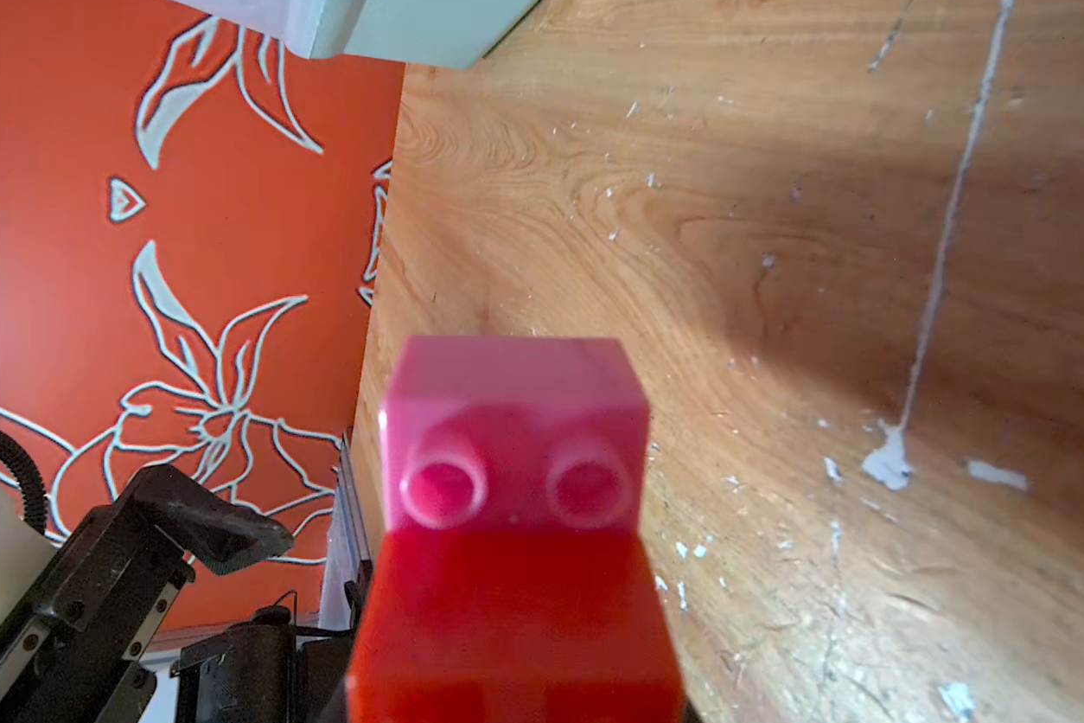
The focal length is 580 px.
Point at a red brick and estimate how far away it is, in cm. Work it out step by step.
Location: (514, 661)
Edge pixels: (352, 665), (679, 671)
Size in pixels = √((679 − 352)² + (671 − 665)²) = 327 px
Physical size ≈ 3.4 cm
Distance = focal length × physical size ÷ size in pixels = 580 × 3.4 ÷ 327 = 6.0 cm
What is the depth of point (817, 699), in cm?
14.2
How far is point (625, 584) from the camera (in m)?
0.071
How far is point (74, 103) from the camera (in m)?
0.601
